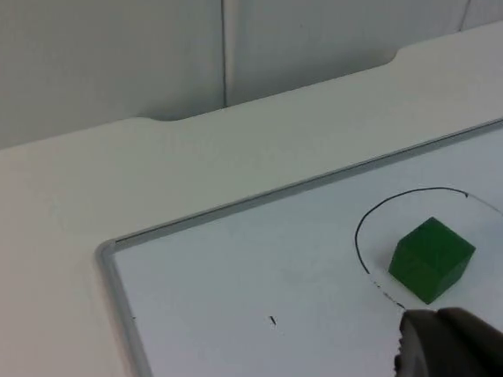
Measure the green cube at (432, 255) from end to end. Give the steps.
Physical size: about 6.8 cm
Endpoints: (407, 286), (453, 231)
Size in the image = sqrt((453 - 407)^2 + (286 - 231)^2) = 72 px
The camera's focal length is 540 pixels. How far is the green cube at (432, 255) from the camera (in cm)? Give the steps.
Distance = focal length * physical size / size in the image = 540 * 6.8 / 72 = 51.0 cm
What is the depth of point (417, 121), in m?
0.71
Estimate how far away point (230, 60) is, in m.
0.73
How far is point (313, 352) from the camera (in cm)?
48.5
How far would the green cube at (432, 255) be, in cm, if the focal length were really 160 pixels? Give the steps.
Distance = focal length * physical size / size in the image = 160 * 6.8 / 72 = 15.1 cm
